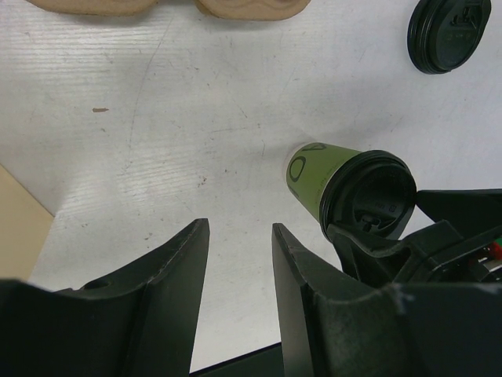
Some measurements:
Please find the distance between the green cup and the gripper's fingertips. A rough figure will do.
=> 5 inches
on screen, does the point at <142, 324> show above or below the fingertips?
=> below
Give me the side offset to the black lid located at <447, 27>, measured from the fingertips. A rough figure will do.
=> right 8 inches
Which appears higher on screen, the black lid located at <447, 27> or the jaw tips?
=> the black lid located at <447, 27>
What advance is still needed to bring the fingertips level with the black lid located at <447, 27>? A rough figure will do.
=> 10 inches
